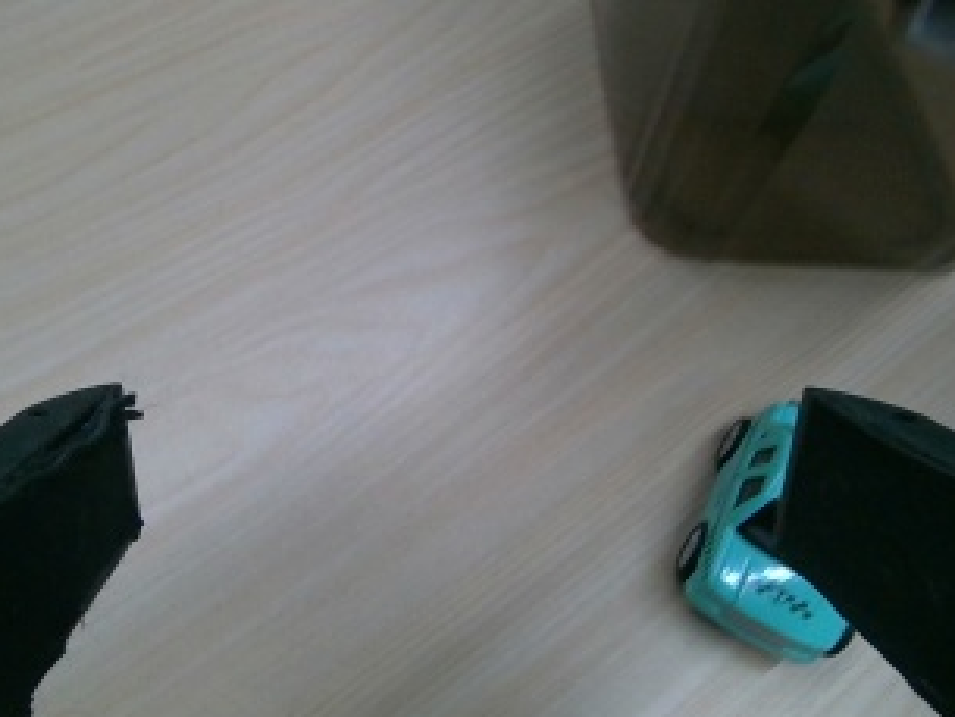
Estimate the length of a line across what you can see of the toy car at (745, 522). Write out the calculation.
Real size ~ 6.1 cm
Edge pixels: (726, 437), (776, 657)
Apparent size = sqrt((776 - 726)**2 + (657 - 437)**2) = 226 px
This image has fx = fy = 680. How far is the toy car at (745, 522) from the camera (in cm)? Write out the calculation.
Depth = focal length * real size / apparent size = 680 * 6.1 / 226 = 18.4 cm
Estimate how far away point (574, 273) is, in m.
0.236
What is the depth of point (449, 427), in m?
0.210
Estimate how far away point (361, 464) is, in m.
0.204
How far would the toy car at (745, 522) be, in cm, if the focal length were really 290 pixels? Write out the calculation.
Depth = focal length * real size / apparent size = 290 * 6.1 / 226 = 7.8 cm
